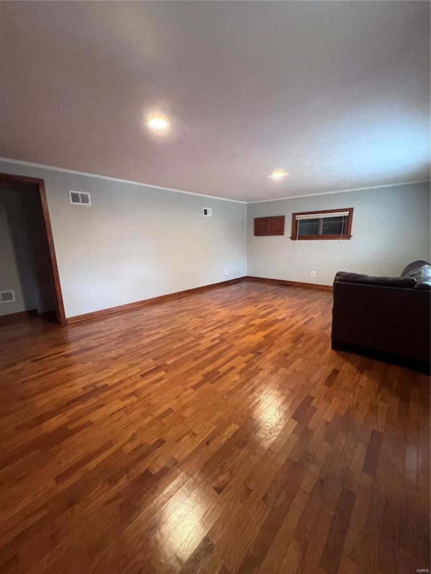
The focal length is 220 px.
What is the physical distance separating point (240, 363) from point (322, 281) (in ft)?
13.6

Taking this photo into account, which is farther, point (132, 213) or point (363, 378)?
point (132, 213)

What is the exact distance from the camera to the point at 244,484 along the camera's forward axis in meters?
1.22

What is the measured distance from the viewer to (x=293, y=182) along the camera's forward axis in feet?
13.8

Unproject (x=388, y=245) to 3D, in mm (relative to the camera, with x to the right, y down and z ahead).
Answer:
(3647, -867, 4691)

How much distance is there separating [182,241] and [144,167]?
6.56 ft

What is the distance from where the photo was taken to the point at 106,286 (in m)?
3.98

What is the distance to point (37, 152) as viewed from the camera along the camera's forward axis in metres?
2.61

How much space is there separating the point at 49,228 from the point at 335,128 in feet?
12.5

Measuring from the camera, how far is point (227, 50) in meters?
1.21

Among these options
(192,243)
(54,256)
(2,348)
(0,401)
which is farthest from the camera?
(192,243)

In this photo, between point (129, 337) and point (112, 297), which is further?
point (112, 297)

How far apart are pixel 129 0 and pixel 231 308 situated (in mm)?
3745

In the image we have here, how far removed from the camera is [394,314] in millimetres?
2223

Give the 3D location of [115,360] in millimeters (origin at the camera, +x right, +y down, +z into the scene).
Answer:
(-1129, 828, 2508)

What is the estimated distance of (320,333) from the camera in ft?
10.1

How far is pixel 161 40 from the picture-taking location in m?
1.14

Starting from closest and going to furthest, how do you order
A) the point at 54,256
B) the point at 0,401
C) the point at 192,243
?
the point at 0,401 < the point at 54,256 < the point at 192,243

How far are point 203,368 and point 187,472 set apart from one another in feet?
3.42

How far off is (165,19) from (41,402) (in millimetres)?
2674

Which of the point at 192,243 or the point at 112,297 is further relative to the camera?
the point at 192,243

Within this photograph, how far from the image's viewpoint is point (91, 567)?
91 cm

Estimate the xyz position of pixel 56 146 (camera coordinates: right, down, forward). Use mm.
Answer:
(-1734, -1539, 2430)
